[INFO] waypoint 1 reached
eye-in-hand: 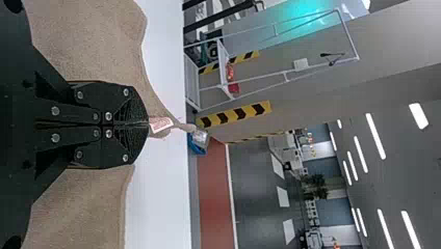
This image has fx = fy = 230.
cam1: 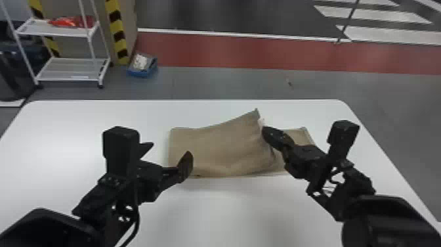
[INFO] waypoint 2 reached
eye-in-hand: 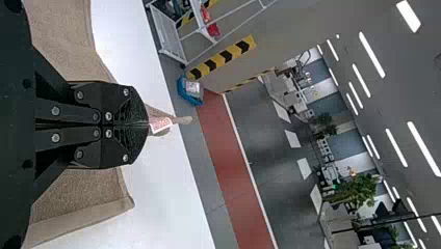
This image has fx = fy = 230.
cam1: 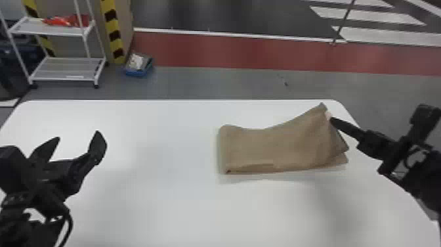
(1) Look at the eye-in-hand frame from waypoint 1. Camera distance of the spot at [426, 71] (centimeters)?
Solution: 179
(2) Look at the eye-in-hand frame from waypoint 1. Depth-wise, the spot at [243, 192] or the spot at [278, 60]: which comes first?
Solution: spot at [278, 60]
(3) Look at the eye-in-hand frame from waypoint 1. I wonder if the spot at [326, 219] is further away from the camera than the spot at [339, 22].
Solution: yes
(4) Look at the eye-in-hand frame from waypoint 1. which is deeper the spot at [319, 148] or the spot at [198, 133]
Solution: spot at [319, 148]
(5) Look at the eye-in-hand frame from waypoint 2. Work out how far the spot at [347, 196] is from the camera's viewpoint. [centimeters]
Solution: 718
